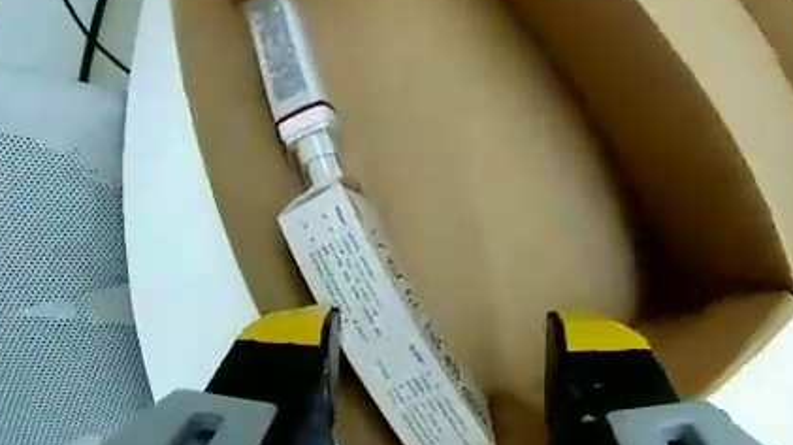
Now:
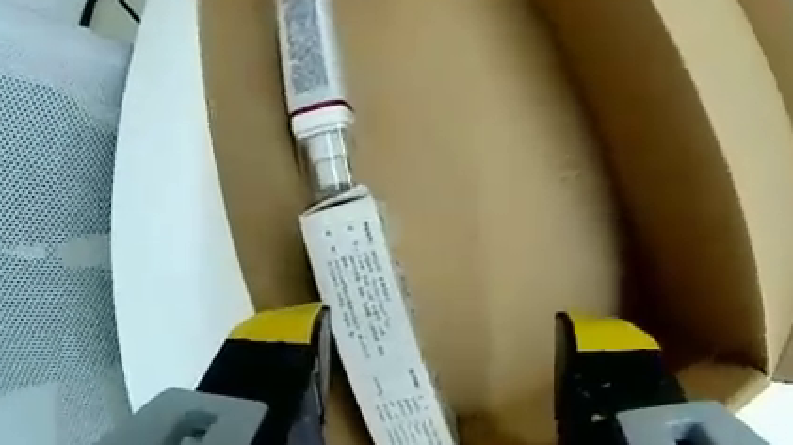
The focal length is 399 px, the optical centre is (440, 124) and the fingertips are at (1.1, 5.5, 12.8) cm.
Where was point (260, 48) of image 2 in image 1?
[241, 68]
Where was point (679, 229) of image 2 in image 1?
[673, 171]
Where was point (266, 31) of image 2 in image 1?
[245, 53]
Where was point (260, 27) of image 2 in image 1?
[239, 50]
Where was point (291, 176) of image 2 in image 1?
[285, 180]
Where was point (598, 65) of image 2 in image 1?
[563, 28]
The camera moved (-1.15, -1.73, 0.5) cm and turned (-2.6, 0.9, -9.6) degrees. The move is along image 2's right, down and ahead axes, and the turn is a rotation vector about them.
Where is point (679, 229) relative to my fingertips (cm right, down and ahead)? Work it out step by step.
Same point in image 1: (673, 171)
Lens distortion: too large to triangulate
Depth by eye ≈ 14.4 cm
Right of the camera ≈ 10.2 cm
Down from the camera ≈ 4.4 cm
From the fingertips = (right, down, depth) - fingertips = (10.2, 4.4, 14.4) - (1.1, 5.5, 12.8) = (9.1, -1.1, 1.6) cm
If I closed now, would that point be between the fingertips? no
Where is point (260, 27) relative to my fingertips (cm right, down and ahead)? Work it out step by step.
Same point in image 1: (239, 50)
Lens distortion: too large to triangulate
Depth by eye ≈ 18.6 cm
Right of the camera ≈ -9.3 cm
Down from the camera ≈ -5.0 cm
From the fingertips = (right, down, depth) - fingertips = (-9.3, -5.0, 18.6) - (1.1, 5.5, 12.8) = (-10.4, -10.5, 5.8) cm
If I closed now, would that point be between the fingertips? no
